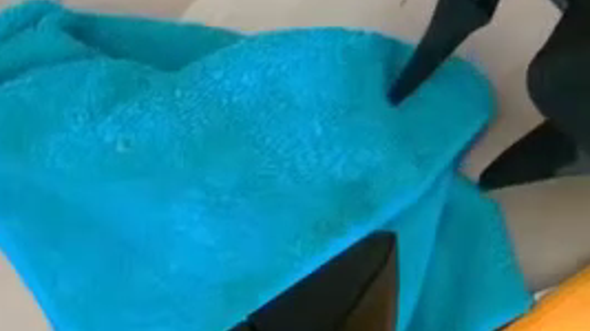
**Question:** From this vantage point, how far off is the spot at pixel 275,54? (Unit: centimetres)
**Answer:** 26.8

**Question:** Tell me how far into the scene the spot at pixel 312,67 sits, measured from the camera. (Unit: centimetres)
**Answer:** 26.7

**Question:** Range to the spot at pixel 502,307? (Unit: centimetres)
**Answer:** 29.2

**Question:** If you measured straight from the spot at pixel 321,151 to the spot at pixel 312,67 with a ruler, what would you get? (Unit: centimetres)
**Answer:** 3.1

